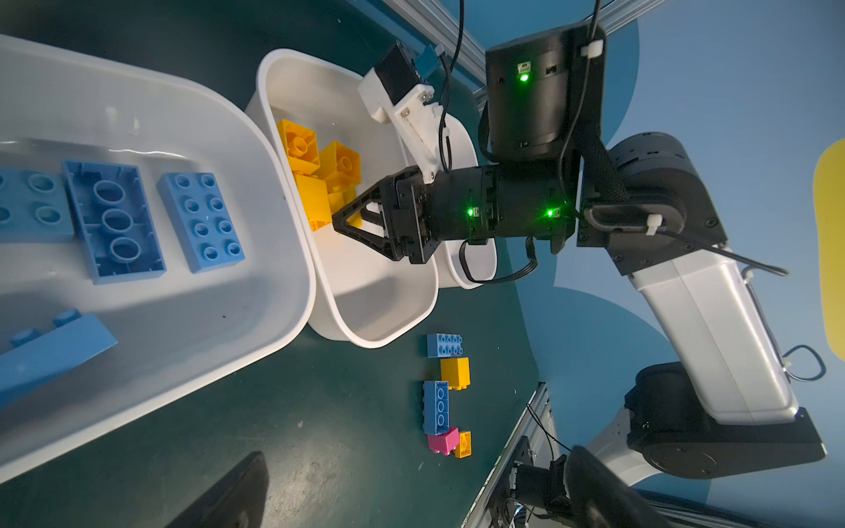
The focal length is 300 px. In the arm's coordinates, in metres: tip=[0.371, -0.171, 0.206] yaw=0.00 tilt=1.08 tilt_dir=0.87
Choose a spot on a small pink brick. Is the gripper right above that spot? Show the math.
Small pink brick: pixel (444, 442)
Spot straight below the gripper: (205, 411)
Error right in the picture ≈ 0.269 m
Error up in the picture ≈ -0.059 m
Picture right, in the arm's axes = (cos(yaw), sin(yaw)) = (cos(0.00), sin(0.00)) = (1.000, 0.000)
Picture up, in the arm's axes = (-sin(yaw), cos(yaw)) = (0.000, 1.000)
Move = error right × picture right + error up × picture up = 0.269 × (1.000, 0.000) + (-0.059) × (0.000, 1.000) = (0.269, -0.059) m
Target = tip + move = (0.371, -0.171) + (0.269, -0.059) = (0.640, -0.230) m
Distance to move = √(0.269² + (-0.059)²) = 0.275 m
Lined up (within 0.02 m)? 0.275 ≥ 0.02, so no
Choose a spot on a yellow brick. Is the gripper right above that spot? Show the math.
Yellow brick: pixel (453, 365)
Spot straight below the gripper: (205, 411)
Error right in the picture ≈ 0.303 m
Error up in the picture ≈ 0.032 m
Picture right, in the arm's axes = (cos(yaw), sin(yaw)) = (cos(0.00), sin(0.00)) = (1.000, 0.000)
Picture up, in the arm's axes = (-sin(yaw), cos(yaw)) = (0.000, 1.000)
Move = error right × picture right + error up × picture up = 0.303 × (1.000, 0.000) + 0.032 × (0.000, 1.000) = (0.303, 0.032) m
Target = tip + move = (0.371, -0.171) + (0.303, 0.032) = (0.674, -0.139) m
Distance to move = √(0.303² + 0.032²) = 0.305 m
Lined up (within 0.02 m)? 0.305 ≥ 0.02, so no
